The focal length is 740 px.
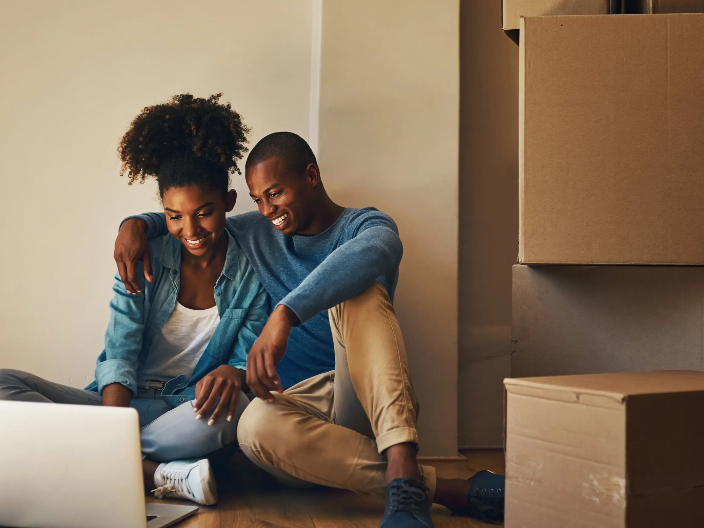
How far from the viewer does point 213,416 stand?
51.5 inches

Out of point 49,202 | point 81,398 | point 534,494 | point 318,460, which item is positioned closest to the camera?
point 534,494

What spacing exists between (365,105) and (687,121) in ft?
2.60

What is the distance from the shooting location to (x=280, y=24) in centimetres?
186

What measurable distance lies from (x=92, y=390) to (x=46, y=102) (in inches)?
28.0

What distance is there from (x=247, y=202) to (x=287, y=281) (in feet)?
1.16

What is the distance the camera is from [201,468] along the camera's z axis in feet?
4.29

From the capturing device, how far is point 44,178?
181 cm

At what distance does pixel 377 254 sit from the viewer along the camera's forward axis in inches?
51.1

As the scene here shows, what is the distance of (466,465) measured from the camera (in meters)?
1.70

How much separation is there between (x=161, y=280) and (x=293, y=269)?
28 cm

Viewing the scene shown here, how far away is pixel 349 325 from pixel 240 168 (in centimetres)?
72

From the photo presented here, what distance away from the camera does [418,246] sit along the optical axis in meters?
1.80

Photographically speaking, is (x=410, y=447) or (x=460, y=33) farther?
(x=460, y=33)

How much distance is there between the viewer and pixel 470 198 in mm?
1914

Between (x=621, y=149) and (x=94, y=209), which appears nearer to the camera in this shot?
(x=621, y=149)

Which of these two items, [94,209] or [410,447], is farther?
[94,209]

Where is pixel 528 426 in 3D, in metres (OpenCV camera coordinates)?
(0.25, 0.23, 1.02)

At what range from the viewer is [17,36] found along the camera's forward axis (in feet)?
5.95

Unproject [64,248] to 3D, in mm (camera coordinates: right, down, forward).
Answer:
(-688, -36, 1807)

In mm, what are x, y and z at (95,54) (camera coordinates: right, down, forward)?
(-620, -508, 1824)

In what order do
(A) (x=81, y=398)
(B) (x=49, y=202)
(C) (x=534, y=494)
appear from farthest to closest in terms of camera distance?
(B) (x=49, y=202) → (A) (x=81, y=398) → (C) (x=534, y=494)

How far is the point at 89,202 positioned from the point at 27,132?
220 mm
